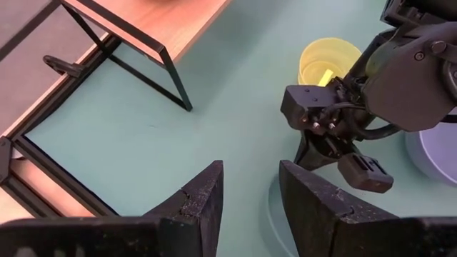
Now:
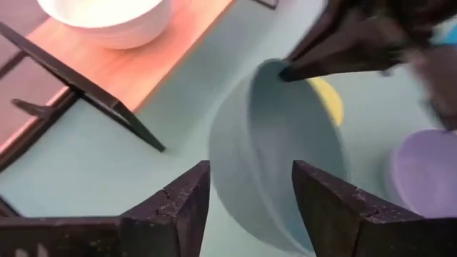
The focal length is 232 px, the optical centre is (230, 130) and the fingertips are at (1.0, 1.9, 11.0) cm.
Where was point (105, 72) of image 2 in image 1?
[145, 21]
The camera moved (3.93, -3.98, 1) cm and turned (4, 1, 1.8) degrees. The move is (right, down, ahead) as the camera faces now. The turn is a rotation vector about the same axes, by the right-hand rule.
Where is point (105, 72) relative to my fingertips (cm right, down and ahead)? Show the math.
Match in image 1: (145, 21)
Lens distortion: small
With the camera's turn undone = (145, 21) rotated by (-4, -1, -1.8) degrees = (140, 42)
Shift in x = 140 - 105 = 35 px
Pixels from centre = 140 - 230 = -90 px
Depth = (focal length * move right - pixels from centre * move ahead) / shift = (232 * 3.93 - (-90) * 1) / 35 = (911.76 - (-90)) / 35 = 1001.76 / 35 = 28.6 cm
Right of the camera: about -15.6 cm
Down from the camera: about -7.3 cm
From the fingertips = (right, down, depth) - fingertips = (-15.6, -7.3, 28.6) - (1.0, 1.9, 11.0) = (-16.6, -9.2, 17.6) cm
Would the fingertips close on that exact spot? no
